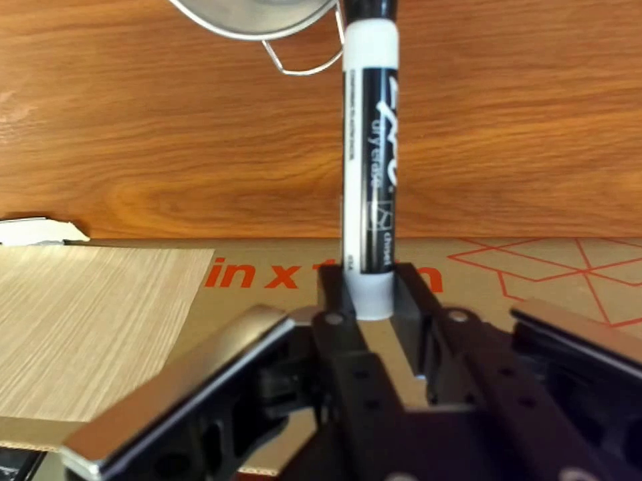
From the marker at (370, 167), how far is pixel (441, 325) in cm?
5.5
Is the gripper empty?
No, it isn't.
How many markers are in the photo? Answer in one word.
One
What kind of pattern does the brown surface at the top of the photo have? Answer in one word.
Woodgrain
